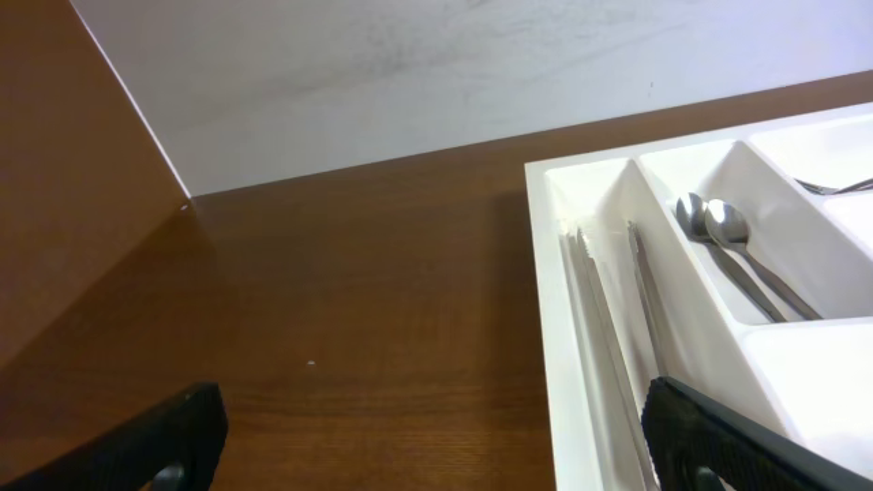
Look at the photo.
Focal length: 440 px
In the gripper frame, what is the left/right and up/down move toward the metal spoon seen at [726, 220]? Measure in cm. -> 22.4 to the right / 6.0 down
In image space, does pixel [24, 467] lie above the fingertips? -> no
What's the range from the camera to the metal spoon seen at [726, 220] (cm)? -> 34.3
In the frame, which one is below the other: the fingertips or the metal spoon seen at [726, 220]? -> the fingertips
